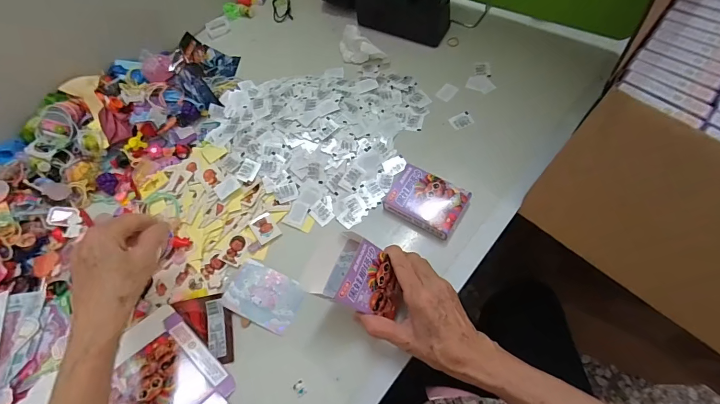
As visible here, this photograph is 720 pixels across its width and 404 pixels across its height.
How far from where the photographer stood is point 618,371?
903 mm

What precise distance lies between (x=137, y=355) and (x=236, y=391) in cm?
11.3

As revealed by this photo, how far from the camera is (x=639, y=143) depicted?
0.372m

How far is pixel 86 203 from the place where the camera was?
1.700ft

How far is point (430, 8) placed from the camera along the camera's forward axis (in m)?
0.562

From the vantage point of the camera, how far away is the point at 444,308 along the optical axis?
0.346m

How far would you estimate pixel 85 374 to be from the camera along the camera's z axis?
263mm

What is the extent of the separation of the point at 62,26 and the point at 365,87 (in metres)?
0.538

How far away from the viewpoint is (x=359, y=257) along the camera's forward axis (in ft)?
1.173

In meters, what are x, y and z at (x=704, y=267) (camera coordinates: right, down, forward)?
(0.366, 0.069, 0.385)

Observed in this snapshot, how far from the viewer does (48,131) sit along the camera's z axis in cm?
52.1

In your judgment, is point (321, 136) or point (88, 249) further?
point (321, 136)

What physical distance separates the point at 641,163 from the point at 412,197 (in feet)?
0.801

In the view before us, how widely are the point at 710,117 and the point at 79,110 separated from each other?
802mm

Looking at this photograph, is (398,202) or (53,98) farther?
(53,98)

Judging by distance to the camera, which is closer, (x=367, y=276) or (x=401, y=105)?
(x=367, y=276)

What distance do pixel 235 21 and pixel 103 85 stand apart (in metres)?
0.248

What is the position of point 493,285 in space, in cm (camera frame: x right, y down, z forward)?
(37.0, 23.3, 101.0)

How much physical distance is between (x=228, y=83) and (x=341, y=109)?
201 mm

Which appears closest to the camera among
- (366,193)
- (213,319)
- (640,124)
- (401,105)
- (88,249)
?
(88,249)

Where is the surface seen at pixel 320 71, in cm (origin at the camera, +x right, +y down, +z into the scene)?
(-6.5, -21.5, 59.8)

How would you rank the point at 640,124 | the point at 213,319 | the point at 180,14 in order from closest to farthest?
the point at 640,124
the point at 213,319
the point at 180,14

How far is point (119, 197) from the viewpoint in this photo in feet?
1.694
